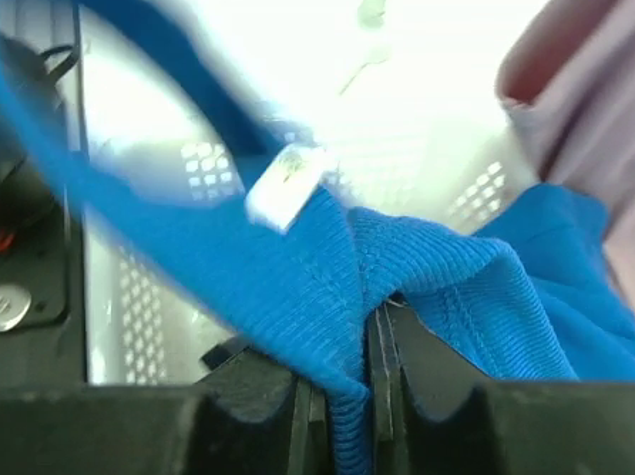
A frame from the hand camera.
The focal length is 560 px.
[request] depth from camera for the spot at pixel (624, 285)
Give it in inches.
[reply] 17.2 inches
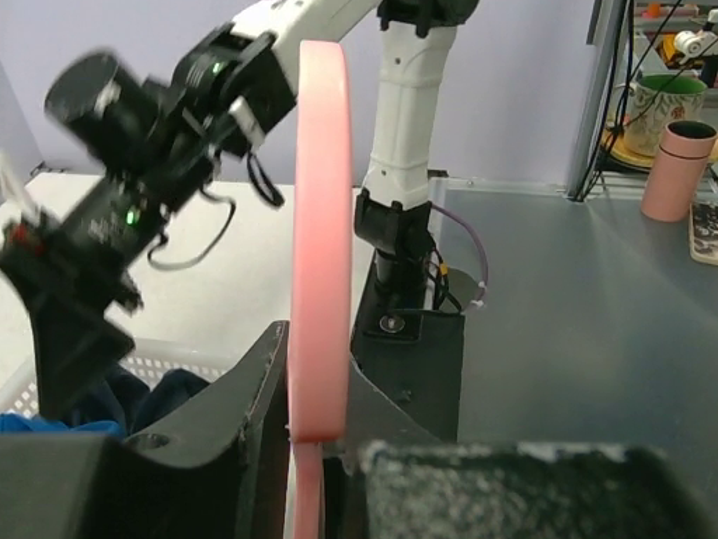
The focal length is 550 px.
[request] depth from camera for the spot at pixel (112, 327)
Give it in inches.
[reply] 13.8 inches
